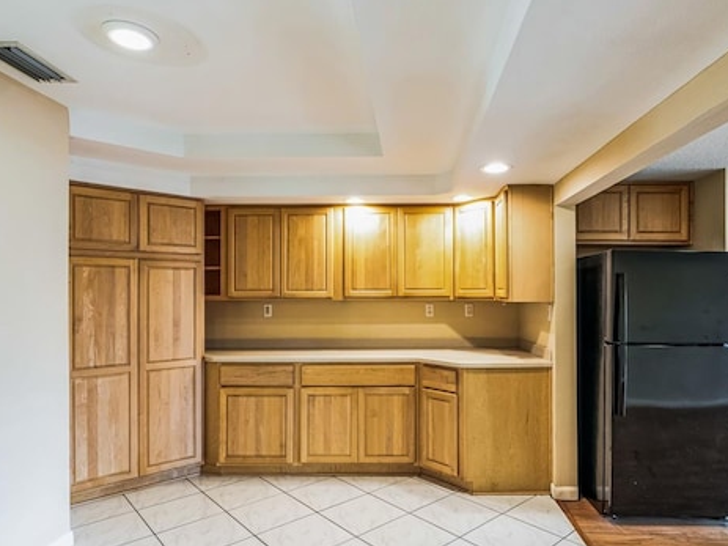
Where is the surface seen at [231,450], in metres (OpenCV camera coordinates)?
(-0.95, 1.31, 3.37)

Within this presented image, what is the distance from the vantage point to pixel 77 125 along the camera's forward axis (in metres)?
2.64

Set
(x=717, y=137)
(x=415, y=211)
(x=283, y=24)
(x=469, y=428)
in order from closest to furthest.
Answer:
(x=283, y=24), (x=717, y=137), (x=469, y=428), (x=415, y=211)

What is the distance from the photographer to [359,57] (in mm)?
1954

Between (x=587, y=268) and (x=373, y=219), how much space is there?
164cm

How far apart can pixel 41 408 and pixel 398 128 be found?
221 cm

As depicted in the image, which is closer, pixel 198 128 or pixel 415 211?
pixel 198 128

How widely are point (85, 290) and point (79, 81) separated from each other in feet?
4.32

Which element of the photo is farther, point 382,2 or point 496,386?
point 496,386

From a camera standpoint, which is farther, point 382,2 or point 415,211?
point 415,211

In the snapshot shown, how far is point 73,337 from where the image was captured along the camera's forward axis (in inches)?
117

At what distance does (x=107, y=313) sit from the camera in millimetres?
3087

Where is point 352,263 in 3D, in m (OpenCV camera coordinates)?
(-0.07, -0.07, 3.62)

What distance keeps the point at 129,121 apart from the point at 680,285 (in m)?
3.35

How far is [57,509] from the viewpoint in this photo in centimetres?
236

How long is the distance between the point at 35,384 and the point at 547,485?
2.97 meters

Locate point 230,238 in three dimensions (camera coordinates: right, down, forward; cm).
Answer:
(-104, -27, 371)

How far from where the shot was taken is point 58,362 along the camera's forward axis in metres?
2.38

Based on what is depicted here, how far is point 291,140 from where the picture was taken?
9.70 ft

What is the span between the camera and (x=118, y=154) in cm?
295

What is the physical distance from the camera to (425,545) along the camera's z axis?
7.54ft

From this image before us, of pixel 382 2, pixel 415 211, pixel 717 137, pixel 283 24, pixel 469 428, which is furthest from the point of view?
pixel 415 211

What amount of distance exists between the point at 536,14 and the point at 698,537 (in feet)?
9.13
